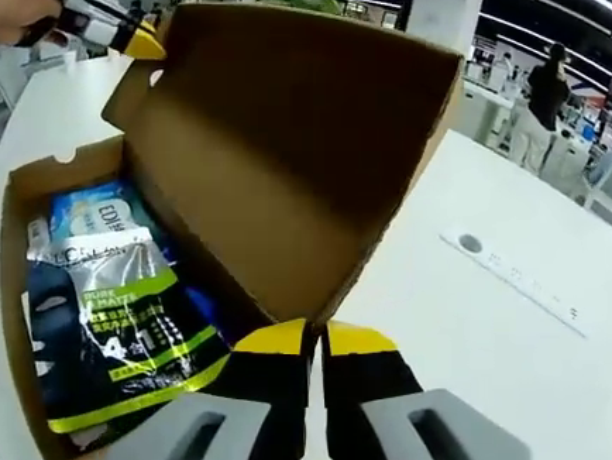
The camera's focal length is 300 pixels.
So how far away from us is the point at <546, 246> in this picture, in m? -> 0.420 m
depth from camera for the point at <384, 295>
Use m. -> 0.299 m
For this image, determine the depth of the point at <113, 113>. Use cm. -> 27.5 cm
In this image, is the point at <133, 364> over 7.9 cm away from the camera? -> Yes
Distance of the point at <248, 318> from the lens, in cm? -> 16.9 cm
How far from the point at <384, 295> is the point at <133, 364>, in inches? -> 9.5 in
